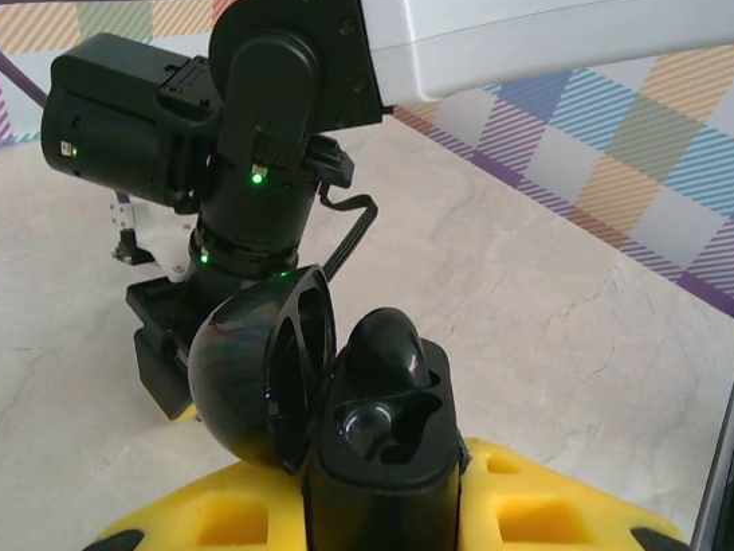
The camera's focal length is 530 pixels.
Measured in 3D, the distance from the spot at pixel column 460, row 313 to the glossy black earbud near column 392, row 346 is 17.5 inches.
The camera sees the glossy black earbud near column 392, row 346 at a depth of 3.2 inches.
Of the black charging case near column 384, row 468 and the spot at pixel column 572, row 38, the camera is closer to the black charging case near column 384, row 468.
